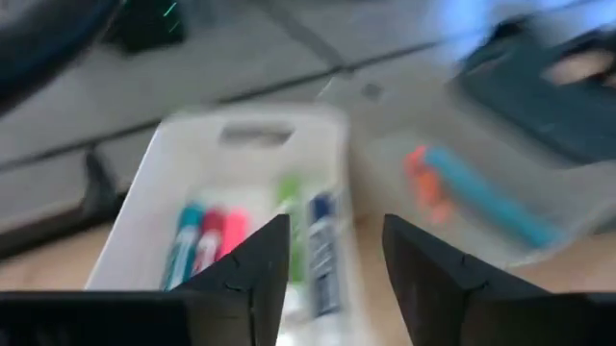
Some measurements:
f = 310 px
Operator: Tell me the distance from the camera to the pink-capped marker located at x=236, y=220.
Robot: 10.0 inches
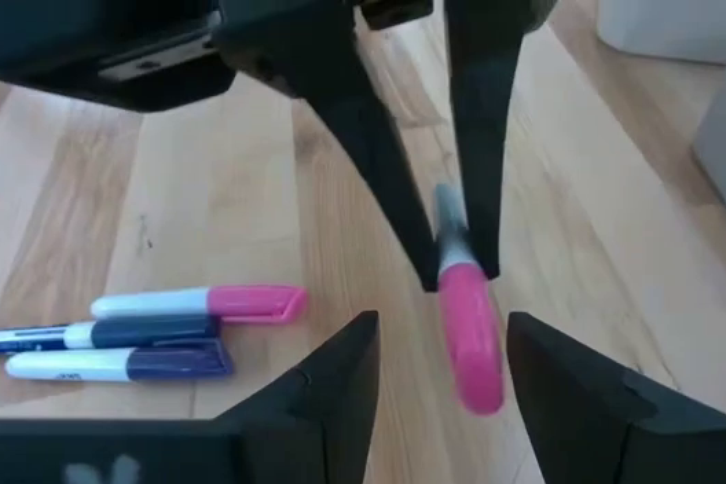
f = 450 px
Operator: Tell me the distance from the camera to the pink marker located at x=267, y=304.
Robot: 6.9 inches
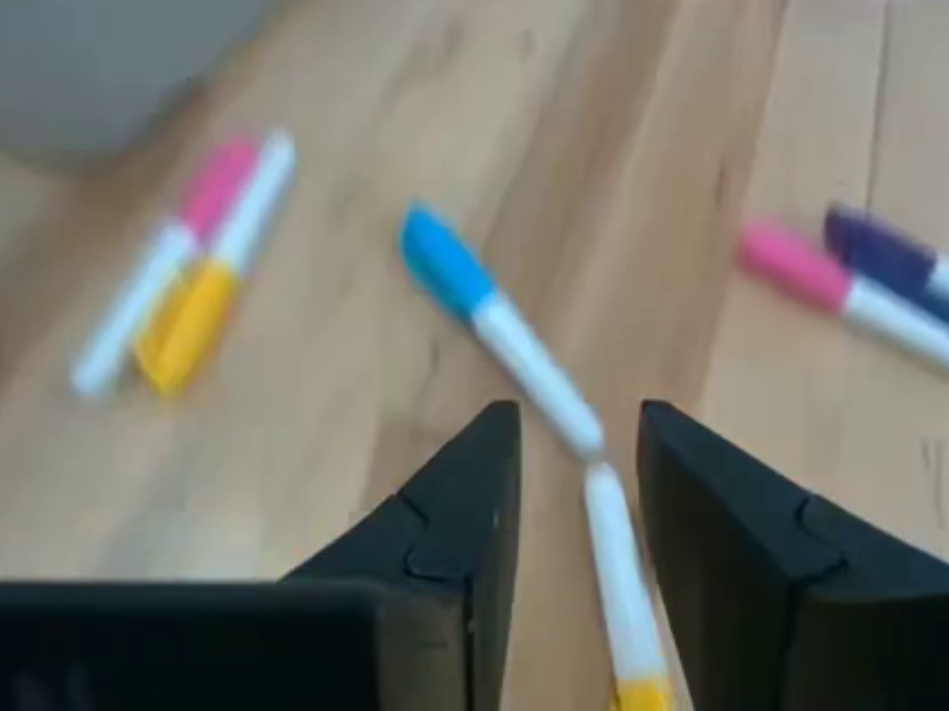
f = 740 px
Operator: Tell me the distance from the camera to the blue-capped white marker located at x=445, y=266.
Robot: 8.5 inches
